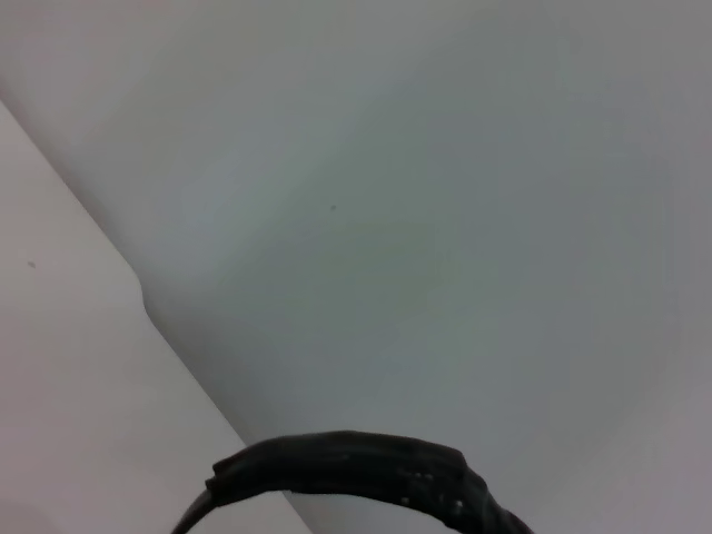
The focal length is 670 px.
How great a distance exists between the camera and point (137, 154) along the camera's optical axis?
57.2 centimetres

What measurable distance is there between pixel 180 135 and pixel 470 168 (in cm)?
24.7

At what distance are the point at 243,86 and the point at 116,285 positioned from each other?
184 millimetres

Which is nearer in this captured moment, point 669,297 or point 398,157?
point 669,297

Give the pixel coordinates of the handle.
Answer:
(356, 465)

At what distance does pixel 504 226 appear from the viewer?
44.6 cm

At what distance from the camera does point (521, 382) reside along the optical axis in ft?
1.425

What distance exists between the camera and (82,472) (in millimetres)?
348

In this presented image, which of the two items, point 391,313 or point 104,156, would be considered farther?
point 104,156

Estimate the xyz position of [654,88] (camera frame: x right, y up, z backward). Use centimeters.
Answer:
(17.9, 11.1, -41.7)

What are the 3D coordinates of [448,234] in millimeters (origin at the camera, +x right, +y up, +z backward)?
(58, 24, -460)

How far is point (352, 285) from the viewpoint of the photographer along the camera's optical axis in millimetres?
486

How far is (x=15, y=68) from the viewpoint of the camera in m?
0.639

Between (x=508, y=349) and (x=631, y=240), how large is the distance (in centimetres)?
10.1

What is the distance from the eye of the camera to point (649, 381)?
0.406 meters

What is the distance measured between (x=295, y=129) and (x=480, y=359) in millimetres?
222

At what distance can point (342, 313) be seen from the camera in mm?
487
